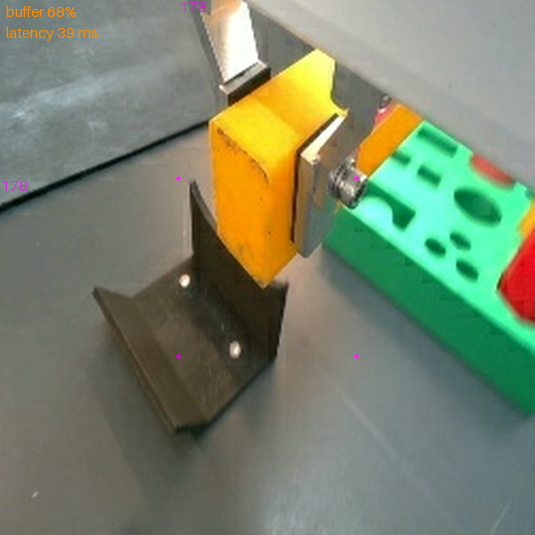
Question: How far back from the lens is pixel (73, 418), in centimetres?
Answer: 25.1 cm.

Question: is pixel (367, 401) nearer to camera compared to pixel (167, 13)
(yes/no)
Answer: Yes.

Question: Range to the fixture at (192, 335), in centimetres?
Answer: 29.5 cm.

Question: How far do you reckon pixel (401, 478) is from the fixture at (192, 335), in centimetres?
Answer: 19.0 cm.

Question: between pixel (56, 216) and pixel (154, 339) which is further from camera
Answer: Pixel (56, 216).

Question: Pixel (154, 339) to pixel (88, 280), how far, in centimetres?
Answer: 9.5 cm.

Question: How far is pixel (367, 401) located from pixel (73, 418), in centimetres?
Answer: 23.8 cm.

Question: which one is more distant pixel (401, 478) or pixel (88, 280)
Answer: Pixel (88, 280).

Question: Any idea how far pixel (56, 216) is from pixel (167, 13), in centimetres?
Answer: 27.3 cm.

